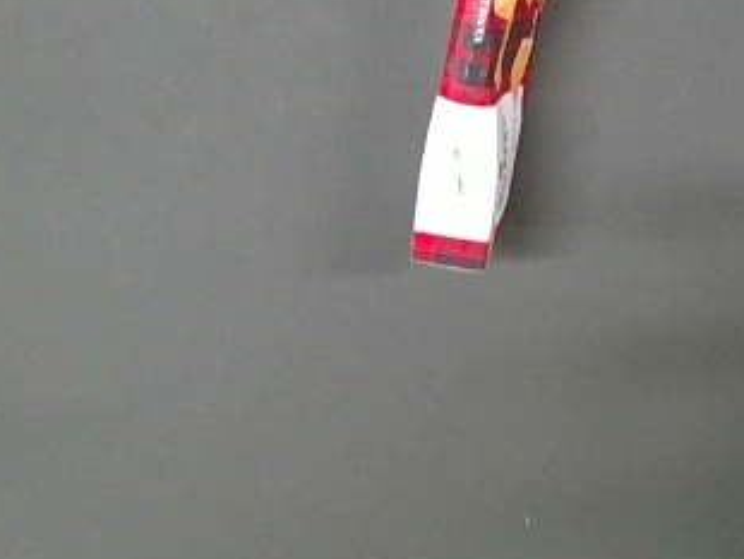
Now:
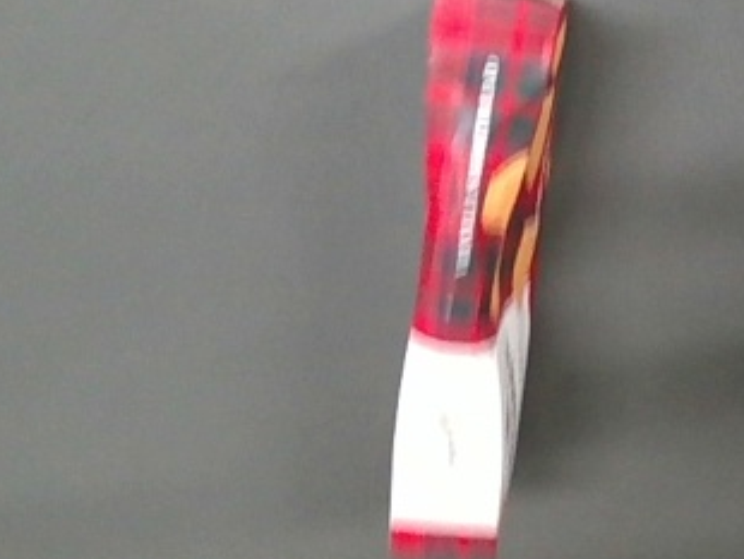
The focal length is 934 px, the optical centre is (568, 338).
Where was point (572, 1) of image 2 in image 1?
out of view
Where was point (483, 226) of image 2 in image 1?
[495, 11]
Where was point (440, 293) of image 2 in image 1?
[460, 61]
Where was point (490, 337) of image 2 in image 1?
[493, 99]
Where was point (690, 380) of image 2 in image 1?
[638, 174]
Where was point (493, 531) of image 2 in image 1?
[485, 246]
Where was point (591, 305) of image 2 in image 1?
[568, 109]
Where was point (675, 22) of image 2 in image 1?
out of view
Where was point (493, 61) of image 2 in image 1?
out of view
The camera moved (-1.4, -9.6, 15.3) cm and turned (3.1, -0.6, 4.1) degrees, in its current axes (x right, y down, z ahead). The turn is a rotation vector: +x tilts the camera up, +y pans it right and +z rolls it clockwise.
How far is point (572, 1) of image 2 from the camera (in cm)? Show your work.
Same point in image 1: out of view, so can't triangulate
Depth ≈ 38.9 cm
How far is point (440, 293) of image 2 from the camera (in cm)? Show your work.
Same point in image 1: (460, 61)
Lens distortion: small
Corrected for the turn = (460, 61) rotated by (-3.1, 0.6, -4.1) degrees = (454, 123)
Parallax in y = 123 − 293 = -170 px
Pixels from centre = 123 − 338 = -215 px
Depth = (focal length × move down − pixels from centre × move ahead) / parallax = (934 × (-9.6) − (-215) × 15.3) / (-170) = (-8966.4 − (-3289.5)) / (-170) = -5676.9 / (-170) = 33.4 cm
